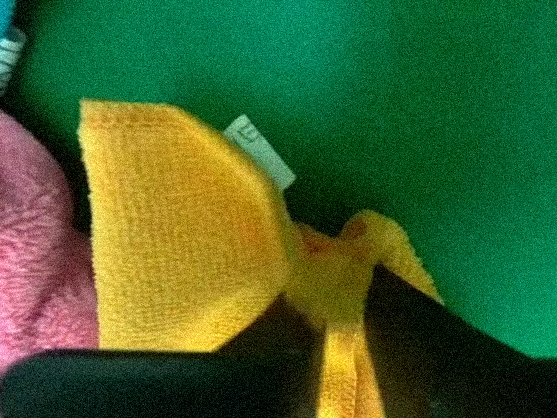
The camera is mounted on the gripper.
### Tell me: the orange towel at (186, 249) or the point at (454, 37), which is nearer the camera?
The point at (454, 37)

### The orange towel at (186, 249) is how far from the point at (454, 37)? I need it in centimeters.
About 7.7 cm

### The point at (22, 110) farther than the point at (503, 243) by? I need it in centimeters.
About 2.1 cm

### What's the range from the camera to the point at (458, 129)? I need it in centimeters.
About 8.2 cm

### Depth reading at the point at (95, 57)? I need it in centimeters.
About 9.7 cm

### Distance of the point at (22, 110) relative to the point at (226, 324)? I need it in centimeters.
About 8.6 cm

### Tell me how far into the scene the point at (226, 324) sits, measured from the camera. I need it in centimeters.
About 9.7 cm

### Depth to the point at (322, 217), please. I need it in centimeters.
About 10.4 cm

